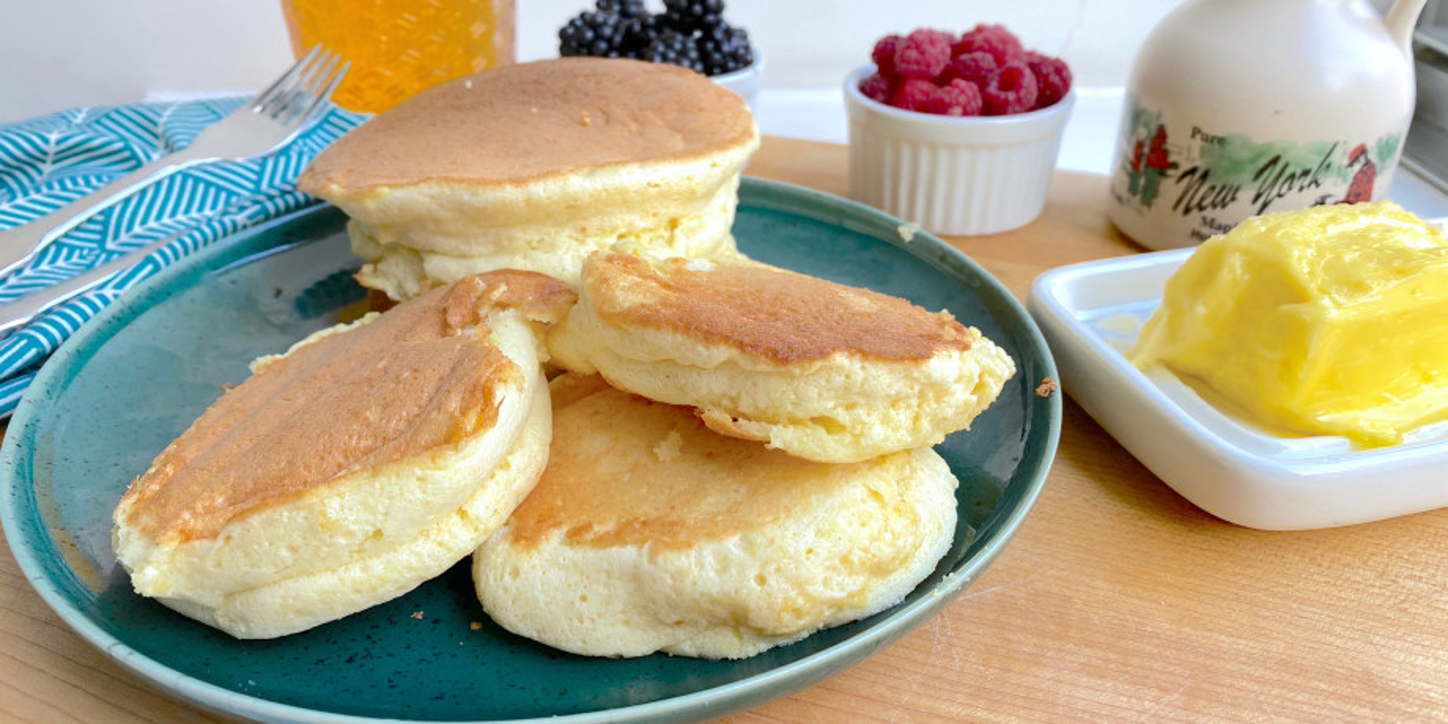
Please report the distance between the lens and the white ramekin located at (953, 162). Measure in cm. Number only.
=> 40.9
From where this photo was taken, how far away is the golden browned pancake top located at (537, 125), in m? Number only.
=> 0.322
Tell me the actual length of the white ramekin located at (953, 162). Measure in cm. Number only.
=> 6.0
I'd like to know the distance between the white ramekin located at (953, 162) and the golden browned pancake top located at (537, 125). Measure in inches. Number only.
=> 5.6
